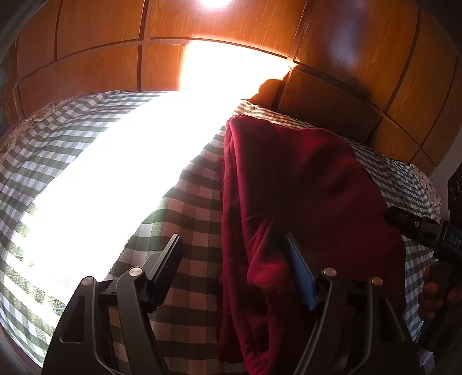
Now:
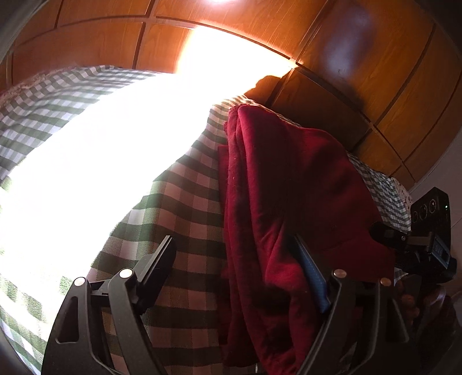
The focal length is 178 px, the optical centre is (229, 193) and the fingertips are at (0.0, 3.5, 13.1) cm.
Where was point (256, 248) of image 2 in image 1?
[245, 251]
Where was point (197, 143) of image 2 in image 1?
[198, 158]
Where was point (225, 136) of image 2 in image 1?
[224, 148]
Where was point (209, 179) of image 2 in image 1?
[211, 191]
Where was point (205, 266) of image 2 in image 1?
[206, 270]
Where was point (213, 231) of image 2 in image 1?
[214, 239]
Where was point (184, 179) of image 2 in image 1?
[186, 194]
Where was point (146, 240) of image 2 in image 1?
[154, 250]
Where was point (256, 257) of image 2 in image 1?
[246, 259]
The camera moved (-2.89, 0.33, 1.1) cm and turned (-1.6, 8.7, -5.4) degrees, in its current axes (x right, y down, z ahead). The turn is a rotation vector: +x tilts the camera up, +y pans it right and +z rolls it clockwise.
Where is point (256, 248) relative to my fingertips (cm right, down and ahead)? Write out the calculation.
Match in image 1: (245, 251)
Lens distortion: small
Without the rotation = (245, 251) rotated by (1.6, -8.7, 5.4) degrees = (213, 246)
Shift in x = 213 - 256 = -43 px
Pixels from centre = 213 - 229 = -16 px
Depth = (focal length * move right - pixels from centre * move ahead) / shift = (178 * (-2.89) - (-16) * 1.1) / (-43) = (-514.42 - (-17.6)) / (-43) = -496.82 / (-43) = 11.6 cm
Right of the camera ≈ 1.8 cm
Down from the camera ≈ 3.7 cm
From the fingertips = (right, down, depth) - fingertips = (1.8, 3.7, 11.6) - (0.0, 3.5, 13.1) = (1.8, 0.2, -1.5) cm
Between the fingers? yes
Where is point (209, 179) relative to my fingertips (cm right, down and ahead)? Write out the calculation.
Match in image 1: (211, 191)
Lens distortion: small
Without the rotation = (211, 191) rotated by (1.6, -8.7, 5.4) degrees = (184, 183)
Shift in x = 184 - 209 = -25 px
Pixels from centre = 184 - 229 = -45 px
Depth = (focal length * move right - pixels from centre * move ahead) / shift = (178 * (-2.89) - (-45) * 1.1) / (-25) = (-514.42 - (-49.5)) / (-25) = -464.92 / (-25) = 18.6 cm
Right of the camera = (x - centre x) * depth / focal length = (209 - 229) * 18.6 / 178 = -2.1 cm
Down from the camera = (y - centre y) * depth / focal length = (179 - 193) * 18.6 / 178 = -1.5 cm
From the fingertips = (right, down, depth) - fingertips = (-2.1, -1.5, 18.6) - (0.0, 3.5, 13.1) = (-2.1, -5.0, 5.5) cm
Between the fingers? no
